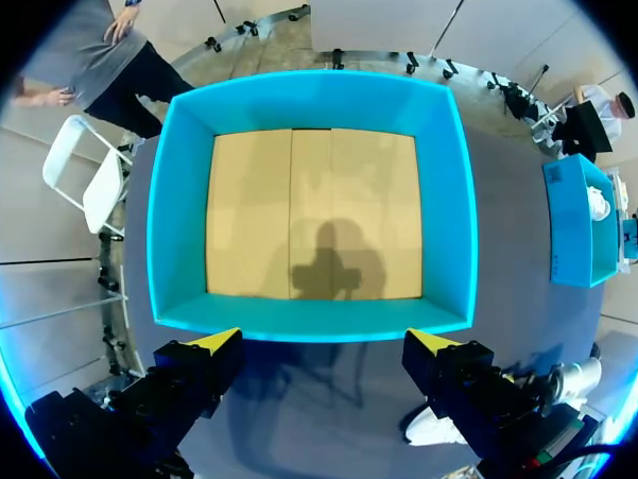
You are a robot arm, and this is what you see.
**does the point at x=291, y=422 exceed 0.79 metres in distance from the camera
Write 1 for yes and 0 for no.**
0

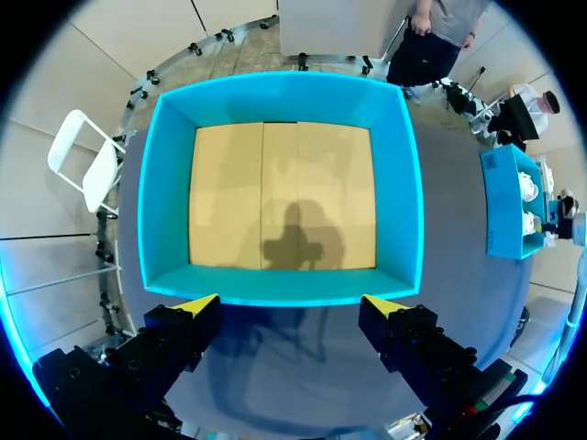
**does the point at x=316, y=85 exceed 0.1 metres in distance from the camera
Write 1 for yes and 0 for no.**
1

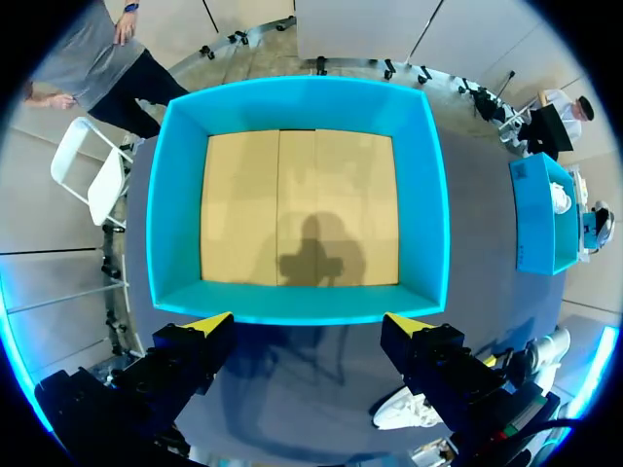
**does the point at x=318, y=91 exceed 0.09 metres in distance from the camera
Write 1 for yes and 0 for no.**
1

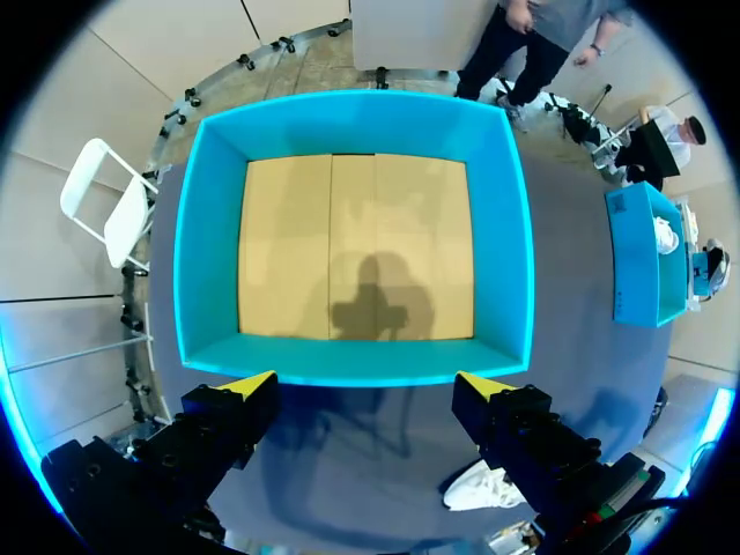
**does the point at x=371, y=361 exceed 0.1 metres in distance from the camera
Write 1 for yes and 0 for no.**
1

